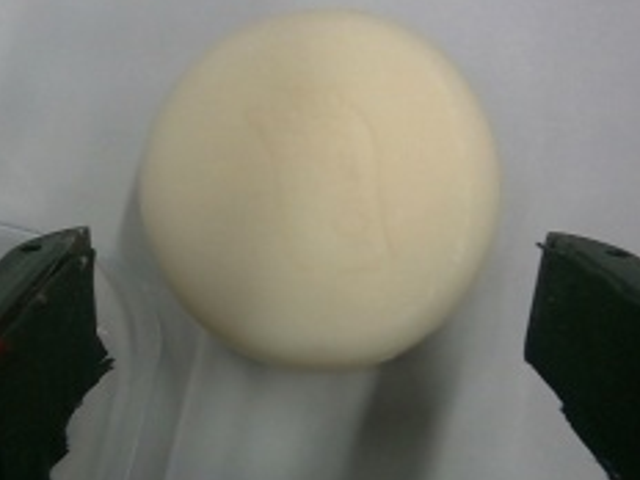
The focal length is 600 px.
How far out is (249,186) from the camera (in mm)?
101

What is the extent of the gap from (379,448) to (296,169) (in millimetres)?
68

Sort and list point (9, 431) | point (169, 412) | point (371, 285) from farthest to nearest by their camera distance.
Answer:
point (169, 412) → point (371, 285) → point (9, 431)

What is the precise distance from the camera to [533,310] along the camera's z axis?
9.7 centimetres

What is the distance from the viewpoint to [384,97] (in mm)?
104

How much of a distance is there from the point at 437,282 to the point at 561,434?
0.059 meters

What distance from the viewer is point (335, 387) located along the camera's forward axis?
0.440 ft

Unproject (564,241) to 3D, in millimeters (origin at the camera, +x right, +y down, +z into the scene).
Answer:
(36, 0, 93)

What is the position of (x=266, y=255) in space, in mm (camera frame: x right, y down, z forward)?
(-9, 3, 100)

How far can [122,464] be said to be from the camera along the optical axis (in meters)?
0.131

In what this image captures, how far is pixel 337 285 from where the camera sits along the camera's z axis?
99 millimetres

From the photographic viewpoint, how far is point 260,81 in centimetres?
10.4

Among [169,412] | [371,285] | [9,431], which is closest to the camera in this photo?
[9,431]

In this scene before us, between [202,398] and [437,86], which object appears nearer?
[437,86]

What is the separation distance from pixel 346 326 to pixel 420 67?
0.046 meters

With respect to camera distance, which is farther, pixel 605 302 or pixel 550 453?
pixel 550 453

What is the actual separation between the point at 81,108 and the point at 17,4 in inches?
1.27

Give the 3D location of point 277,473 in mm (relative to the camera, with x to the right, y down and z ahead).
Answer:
(-10, 52, 132)

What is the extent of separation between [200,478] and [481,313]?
7.3cm

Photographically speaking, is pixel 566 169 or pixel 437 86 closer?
pixel 437 86

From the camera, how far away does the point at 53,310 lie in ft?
0.247

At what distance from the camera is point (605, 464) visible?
0.264 feet
